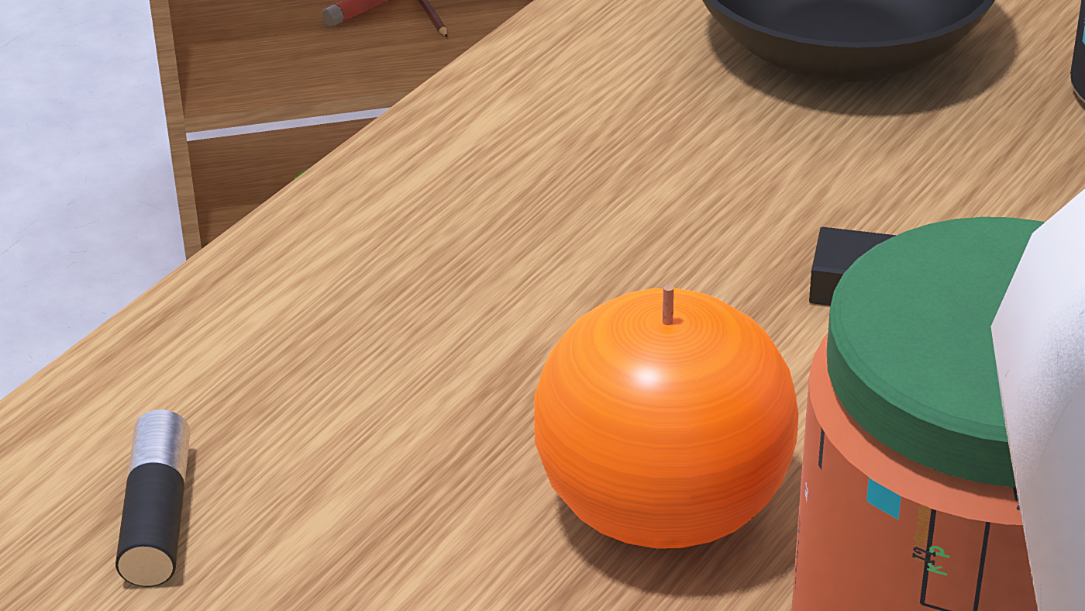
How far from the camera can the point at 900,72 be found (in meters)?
0.70

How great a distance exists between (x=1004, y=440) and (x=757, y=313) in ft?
0.65

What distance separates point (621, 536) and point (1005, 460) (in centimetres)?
12.5

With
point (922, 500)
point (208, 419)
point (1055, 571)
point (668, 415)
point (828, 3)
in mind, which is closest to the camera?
point (1055, 571)

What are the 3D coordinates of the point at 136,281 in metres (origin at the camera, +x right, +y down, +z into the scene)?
(-0.393, -0.024, 2.153)

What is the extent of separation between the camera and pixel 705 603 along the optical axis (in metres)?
0.53

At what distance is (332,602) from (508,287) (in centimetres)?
13.0

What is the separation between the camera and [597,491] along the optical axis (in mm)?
516

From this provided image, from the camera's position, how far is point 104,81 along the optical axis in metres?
2.44

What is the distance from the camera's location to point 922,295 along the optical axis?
45.5cm

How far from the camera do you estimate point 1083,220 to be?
363 millimetres

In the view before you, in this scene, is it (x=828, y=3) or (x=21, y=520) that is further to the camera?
(x=828, y=3)

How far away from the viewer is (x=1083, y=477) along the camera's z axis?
0.33 m

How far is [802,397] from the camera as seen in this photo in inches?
23.16

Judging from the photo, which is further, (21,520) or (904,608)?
(21,520)

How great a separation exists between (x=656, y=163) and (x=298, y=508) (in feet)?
0.59

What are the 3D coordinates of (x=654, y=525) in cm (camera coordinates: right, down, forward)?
(2.6, 5.1, 51.6)

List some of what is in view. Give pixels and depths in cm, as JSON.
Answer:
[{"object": "battery", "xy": [153, 499], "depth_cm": 53.9}]
